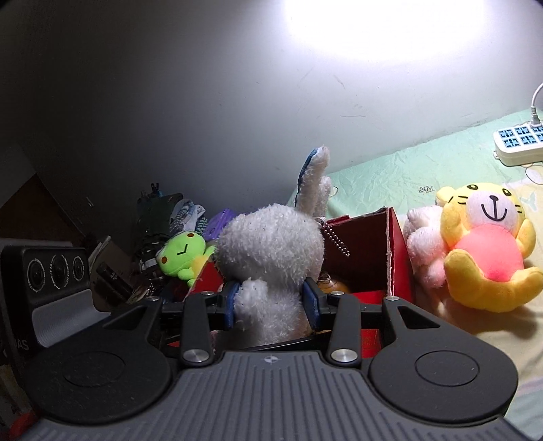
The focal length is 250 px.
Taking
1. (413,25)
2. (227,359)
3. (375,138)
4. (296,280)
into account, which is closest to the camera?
(227,359)

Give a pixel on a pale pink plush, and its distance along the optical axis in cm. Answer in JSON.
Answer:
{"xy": [424, 251], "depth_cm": 23.1}

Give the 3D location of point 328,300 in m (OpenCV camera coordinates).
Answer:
(0.023, 0.034, 0.102)

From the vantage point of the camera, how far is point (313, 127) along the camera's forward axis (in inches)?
25.03

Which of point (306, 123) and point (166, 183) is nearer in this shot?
point (306, 123)

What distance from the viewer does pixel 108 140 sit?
3.165ft

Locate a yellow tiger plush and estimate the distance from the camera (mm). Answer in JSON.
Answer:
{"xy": [485, 251], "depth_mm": 191}

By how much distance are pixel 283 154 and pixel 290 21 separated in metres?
0.384

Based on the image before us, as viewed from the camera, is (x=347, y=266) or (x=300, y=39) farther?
(x=300, y=39)

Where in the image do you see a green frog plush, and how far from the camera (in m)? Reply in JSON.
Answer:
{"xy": [183, 254], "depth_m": 0.595}

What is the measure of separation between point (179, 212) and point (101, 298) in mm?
722

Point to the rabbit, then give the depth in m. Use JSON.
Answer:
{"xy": [271, 247], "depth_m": 0.123}

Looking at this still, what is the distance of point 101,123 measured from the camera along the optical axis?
0.903m

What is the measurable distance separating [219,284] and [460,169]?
50.2 cm

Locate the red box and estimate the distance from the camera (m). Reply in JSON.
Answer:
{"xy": [397, 251], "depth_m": 0.218}

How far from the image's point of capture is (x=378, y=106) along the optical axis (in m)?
0.532

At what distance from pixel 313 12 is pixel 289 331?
618mm

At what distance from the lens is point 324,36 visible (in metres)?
0.463

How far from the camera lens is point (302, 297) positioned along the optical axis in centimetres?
12.7

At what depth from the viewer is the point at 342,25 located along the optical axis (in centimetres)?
42.9

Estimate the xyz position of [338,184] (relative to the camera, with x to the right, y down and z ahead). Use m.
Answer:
(0.168, -0.093, 0.630)

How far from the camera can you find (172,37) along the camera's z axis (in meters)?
0.560
